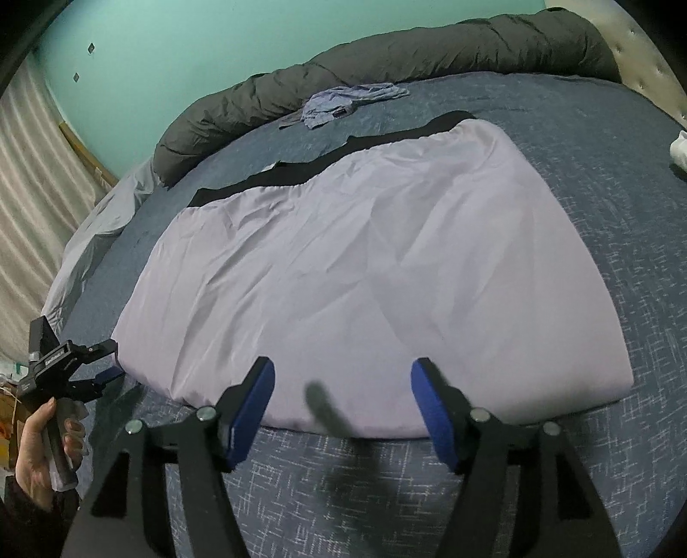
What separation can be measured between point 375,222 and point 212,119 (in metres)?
0.852

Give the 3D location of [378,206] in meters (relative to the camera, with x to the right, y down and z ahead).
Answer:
(0.024, -0.064, 0.176)

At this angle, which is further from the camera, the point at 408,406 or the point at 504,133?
the point at 504,133

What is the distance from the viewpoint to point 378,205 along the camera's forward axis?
17.6cm

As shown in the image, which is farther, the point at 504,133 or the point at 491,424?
the point at 504,133

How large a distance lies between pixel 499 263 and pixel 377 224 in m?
0.082

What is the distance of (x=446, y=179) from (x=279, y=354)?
0.167 meters

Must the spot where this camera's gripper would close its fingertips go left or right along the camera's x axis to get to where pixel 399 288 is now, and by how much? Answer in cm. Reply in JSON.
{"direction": "right", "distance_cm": 2.8}

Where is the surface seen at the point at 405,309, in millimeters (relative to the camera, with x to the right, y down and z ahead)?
(31, 5, 132)

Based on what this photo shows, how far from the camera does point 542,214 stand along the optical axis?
0.125 m

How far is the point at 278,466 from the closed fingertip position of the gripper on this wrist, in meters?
0.080

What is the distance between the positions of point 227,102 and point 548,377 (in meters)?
0.999

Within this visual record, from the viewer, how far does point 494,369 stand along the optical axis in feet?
0.338

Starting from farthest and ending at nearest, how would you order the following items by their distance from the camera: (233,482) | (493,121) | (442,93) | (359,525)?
(442,93), (493,121), (233,482), (359,525)

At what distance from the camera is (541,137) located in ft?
0.724

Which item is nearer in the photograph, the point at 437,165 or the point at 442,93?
the point at 437,165

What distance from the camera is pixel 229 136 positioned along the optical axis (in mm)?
705

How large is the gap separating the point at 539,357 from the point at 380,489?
0.102 metres

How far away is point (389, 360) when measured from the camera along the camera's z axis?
126mm

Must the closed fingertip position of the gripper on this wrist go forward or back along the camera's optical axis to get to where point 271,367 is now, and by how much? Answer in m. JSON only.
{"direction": "back", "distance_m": 0.021}

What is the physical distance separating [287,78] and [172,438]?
895 millimetres

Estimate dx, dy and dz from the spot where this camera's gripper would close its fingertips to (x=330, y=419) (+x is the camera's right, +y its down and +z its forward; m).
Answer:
(-0.008, 0.028, 0.004)

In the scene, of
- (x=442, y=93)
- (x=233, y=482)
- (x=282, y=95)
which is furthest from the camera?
(x=282, y=95)

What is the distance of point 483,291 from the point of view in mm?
120

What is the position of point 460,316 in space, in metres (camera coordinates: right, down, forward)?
(0.056, 0.008, 0.120)

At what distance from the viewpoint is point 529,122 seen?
0.812ft

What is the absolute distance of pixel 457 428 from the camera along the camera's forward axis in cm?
6.7
